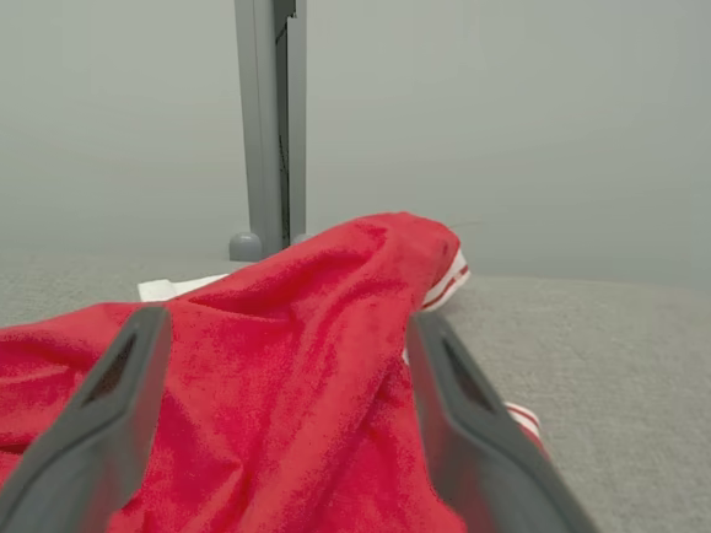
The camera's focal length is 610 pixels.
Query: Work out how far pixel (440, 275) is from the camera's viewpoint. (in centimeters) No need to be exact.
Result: 30 centimeters
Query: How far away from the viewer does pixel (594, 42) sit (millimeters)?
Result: 548 millimeters
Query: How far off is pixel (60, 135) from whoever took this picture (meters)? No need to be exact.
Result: 0.62 meters
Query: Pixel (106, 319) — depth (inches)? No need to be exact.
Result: 9 inches
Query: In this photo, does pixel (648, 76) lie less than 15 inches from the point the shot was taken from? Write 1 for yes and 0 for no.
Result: 0
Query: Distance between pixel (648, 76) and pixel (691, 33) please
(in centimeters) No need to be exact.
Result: 4 centimeters
